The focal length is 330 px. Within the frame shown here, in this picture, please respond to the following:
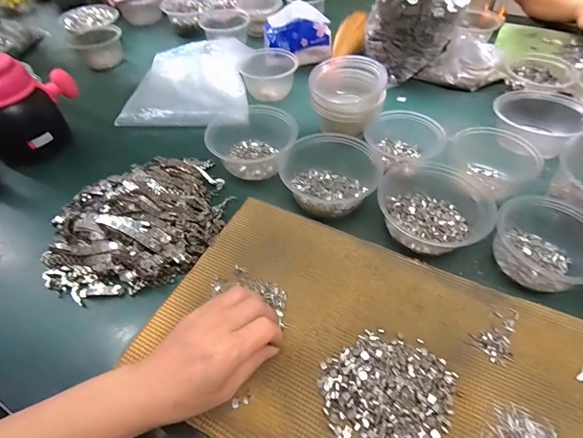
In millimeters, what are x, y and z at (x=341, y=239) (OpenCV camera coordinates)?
(64, 26, 427)

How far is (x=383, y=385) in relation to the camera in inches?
11.97

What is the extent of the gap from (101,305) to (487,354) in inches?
16.61

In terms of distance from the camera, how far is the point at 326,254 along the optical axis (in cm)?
41.3

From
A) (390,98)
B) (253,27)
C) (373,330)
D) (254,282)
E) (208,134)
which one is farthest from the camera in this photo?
(253,27)

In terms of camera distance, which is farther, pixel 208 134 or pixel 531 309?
pixel 208 134

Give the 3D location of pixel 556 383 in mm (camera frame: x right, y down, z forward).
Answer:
(250, 156, 313)

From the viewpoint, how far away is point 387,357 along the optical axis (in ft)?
1.055

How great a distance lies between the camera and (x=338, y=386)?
1.026ft

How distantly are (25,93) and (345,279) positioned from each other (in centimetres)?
53.0

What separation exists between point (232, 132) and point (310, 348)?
35.7 centimetres

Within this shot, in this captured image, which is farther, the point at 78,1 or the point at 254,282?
the point at 78,1

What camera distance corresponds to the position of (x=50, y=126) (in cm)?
53.0

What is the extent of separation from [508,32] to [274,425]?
924 mm

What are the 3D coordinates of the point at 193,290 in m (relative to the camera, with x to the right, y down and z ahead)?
(-0.114, 0.083, 0.384)

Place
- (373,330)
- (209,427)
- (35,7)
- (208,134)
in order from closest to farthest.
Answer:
(209,427)
(373,330)
(208,134)
(35,7)

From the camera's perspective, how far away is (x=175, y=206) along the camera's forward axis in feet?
1.368

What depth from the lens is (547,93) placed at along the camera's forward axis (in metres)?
0.570

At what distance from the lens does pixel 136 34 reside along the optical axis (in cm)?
76.2

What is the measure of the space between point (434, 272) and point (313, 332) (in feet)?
0.538

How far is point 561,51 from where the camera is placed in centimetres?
69.4

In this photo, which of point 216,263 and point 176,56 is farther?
point 176,56

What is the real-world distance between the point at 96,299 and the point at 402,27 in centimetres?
65.2
